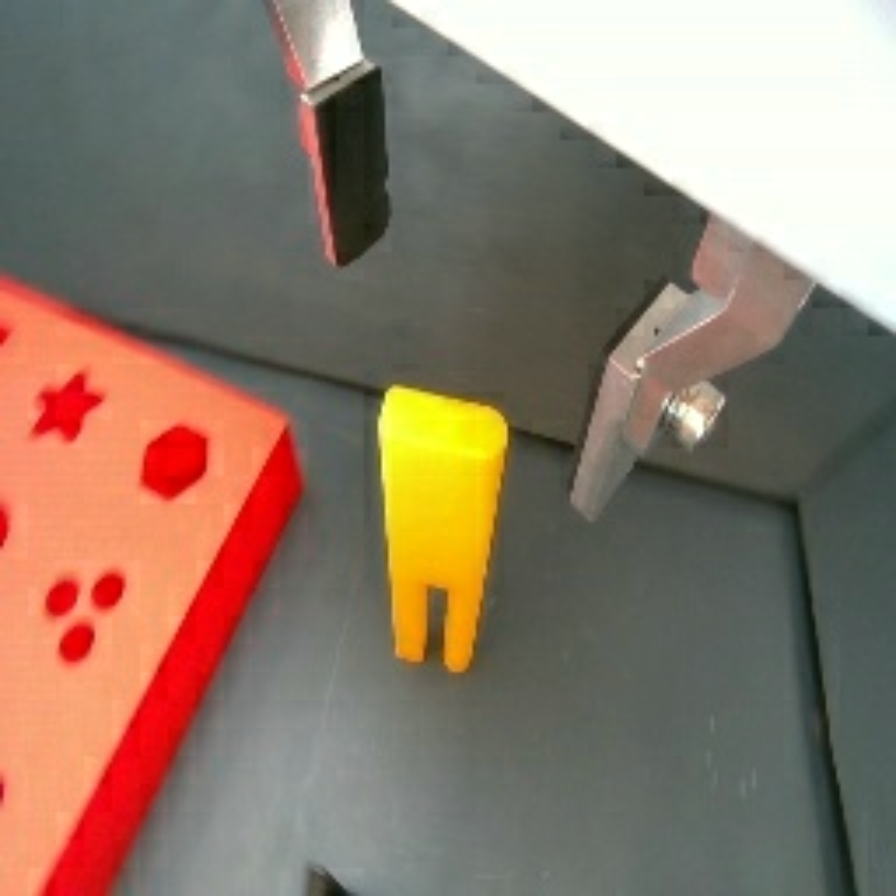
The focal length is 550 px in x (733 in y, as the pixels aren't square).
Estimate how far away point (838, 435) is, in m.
0.32
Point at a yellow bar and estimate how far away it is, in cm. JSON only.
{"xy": [442, 460], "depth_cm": 16.8}
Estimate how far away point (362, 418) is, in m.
0.36
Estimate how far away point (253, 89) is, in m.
0.34
